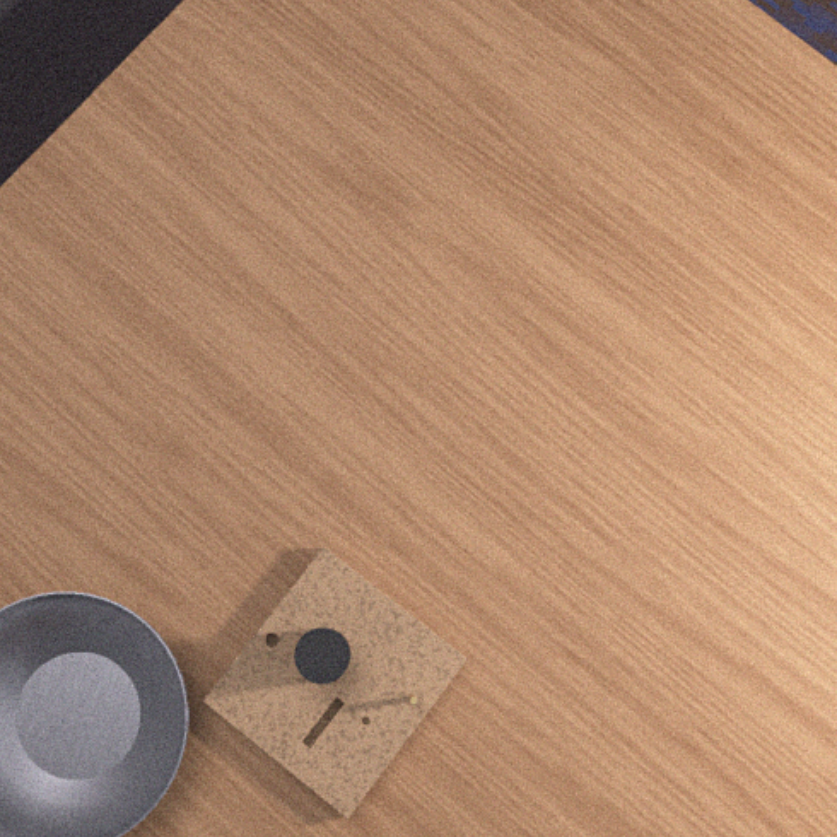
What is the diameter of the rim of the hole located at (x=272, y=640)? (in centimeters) 0.8
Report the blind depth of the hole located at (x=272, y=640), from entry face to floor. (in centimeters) 1.1
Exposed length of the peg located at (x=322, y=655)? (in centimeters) 4.4
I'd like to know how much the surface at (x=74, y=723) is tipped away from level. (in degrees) 0
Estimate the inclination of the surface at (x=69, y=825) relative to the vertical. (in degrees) 49
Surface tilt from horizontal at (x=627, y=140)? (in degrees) 0
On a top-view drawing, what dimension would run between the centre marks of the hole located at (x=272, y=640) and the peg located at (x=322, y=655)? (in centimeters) 3.3
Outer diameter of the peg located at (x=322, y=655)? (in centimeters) 3.1
